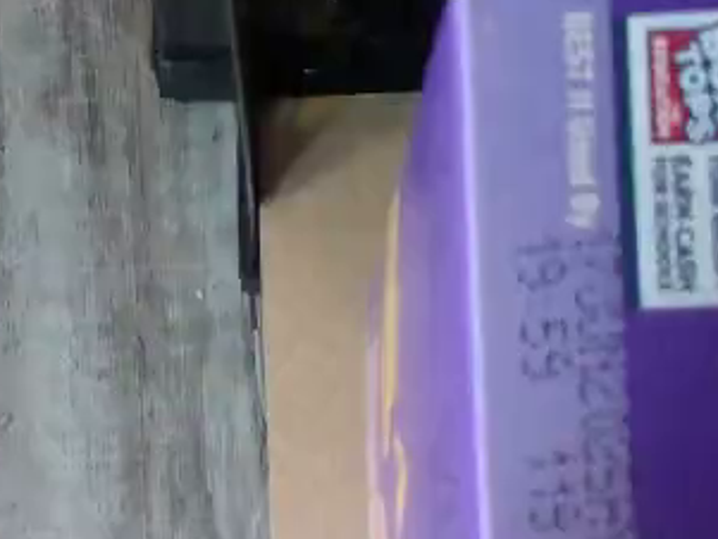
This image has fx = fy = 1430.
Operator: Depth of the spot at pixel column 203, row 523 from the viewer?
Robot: around 38.2 centimetres
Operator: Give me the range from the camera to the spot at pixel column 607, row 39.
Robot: around 12.2 centimetres
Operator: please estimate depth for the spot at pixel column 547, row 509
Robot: around 11.6 centimetres
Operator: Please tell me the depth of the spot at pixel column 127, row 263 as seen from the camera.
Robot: around 39.5 centimetres
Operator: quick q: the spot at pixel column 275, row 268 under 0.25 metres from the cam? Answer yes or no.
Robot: no
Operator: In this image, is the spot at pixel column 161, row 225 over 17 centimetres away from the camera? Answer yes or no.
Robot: yes
